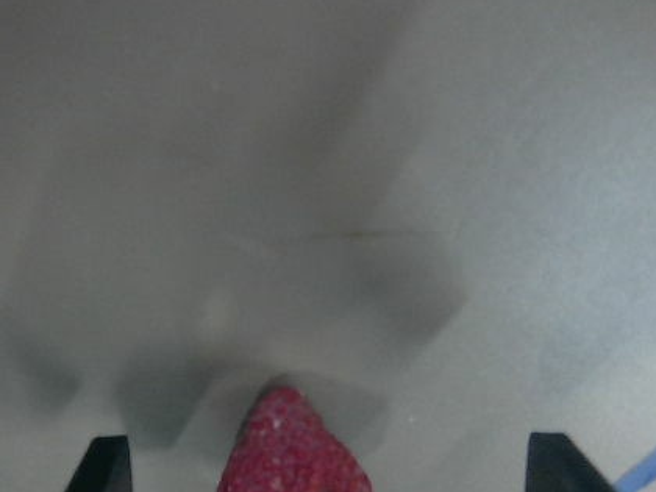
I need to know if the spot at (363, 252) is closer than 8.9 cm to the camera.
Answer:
Nope
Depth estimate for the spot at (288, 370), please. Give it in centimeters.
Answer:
Roughly 14.7 cm
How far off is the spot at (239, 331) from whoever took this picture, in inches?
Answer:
Roughly 5.4 in
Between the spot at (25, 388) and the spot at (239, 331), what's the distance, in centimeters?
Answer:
Roughly 4.3 cm
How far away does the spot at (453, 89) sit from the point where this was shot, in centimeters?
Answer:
Roughly 11.6 cm
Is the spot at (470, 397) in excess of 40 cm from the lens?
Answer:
Nope
